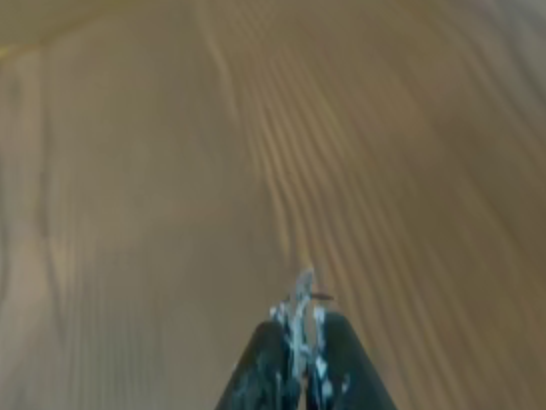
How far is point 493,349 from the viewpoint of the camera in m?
0.39

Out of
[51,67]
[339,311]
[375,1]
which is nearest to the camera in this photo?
[339,311]

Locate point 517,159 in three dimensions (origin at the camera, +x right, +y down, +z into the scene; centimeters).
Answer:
(17.5, -3.3, 46.0)

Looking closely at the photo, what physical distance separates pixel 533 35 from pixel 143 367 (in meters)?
0.40

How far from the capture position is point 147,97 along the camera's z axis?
65.5cm

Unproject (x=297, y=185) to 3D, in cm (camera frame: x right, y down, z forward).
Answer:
(1.9, -1.7, 51.7)

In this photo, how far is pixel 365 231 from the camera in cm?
47.1

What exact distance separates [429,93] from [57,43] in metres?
0.48

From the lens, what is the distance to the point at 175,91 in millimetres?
646

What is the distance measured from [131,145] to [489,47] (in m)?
0.34

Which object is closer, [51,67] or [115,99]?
[115,99]

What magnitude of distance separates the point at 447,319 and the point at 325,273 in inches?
3.59

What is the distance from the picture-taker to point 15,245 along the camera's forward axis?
59.1 cm

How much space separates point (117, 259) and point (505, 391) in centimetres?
31.2

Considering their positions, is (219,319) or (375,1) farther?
(375,1)

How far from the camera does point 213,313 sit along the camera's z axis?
0.47 metres

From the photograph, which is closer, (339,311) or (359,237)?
(339,311)

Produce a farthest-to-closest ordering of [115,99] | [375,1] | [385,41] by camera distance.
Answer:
[115,99] → [375,1] → [385,41]

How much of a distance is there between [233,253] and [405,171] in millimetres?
144

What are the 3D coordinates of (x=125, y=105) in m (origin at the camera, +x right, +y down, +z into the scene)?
(-0.150, -0.103, 0.660)

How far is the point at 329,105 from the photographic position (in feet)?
1.84

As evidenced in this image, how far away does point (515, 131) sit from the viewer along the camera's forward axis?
0.48m

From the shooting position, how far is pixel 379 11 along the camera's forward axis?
2.003 ft
